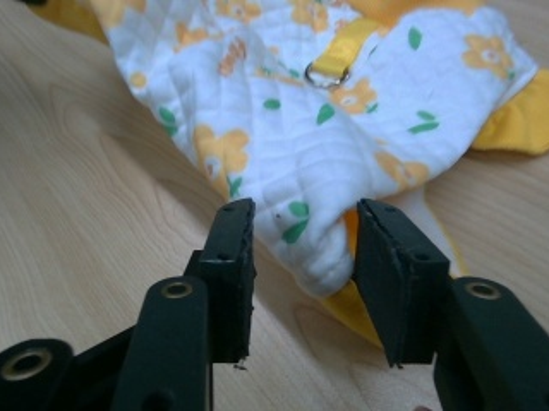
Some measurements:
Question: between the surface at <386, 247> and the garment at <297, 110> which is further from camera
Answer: My answer is the garment at <297, 110>.

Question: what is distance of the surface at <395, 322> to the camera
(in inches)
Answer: Somewhere near 2.9 inches.

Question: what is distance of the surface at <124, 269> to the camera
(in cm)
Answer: It's about 16.5 centimeters away.

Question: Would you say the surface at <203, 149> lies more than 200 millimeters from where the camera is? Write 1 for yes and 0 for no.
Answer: 0

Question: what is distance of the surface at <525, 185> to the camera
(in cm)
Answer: Its depth is about 16.7 centimeters.

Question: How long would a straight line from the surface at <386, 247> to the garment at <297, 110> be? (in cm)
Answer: roughly 7.3 centimeters

